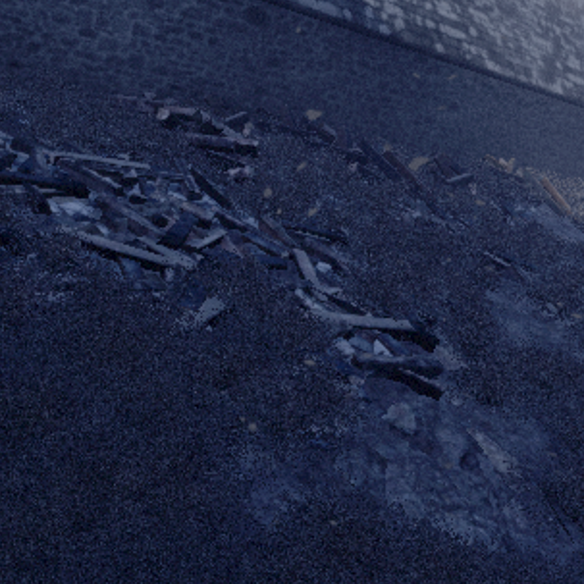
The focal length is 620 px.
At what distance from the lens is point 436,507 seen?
5271 mm

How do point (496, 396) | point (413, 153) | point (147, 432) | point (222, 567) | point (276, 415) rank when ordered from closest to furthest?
point (222, 567) → point (147, 432) → point (276, 415) → point (496, 396) → point (413, 153)

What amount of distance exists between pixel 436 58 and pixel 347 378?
1239cm

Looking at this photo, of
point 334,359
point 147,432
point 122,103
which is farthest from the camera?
point 122,103

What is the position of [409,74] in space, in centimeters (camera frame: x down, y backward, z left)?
(-559, -1583, -297)

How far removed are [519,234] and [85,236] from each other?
933 cm

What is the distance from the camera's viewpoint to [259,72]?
13.4 m

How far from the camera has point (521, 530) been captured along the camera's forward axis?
543cm

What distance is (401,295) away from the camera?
8.19 m

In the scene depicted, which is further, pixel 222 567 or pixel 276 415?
pixel 276 415

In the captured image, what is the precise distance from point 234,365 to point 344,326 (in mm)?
2027

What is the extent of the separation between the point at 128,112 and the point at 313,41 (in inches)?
199

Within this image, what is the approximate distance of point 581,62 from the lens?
20854 millimetres

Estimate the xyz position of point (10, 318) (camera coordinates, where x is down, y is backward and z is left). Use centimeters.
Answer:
(23, -516, 242)

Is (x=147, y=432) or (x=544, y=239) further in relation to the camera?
(x=544, y=239)

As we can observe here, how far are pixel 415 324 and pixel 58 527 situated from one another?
530 centimetres

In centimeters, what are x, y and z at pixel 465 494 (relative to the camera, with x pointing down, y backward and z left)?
(178, -557, -152)

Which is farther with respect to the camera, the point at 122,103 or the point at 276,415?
the point at 122,103

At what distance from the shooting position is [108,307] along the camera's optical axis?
5.24 meters

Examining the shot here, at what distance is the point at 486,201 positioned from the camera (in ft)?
47.3

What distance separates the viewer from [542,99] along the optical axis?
1932 centimetres

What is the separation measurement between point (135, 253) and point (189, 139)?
170 inches

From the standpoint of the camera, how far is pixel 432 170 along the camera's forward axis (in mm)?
14982
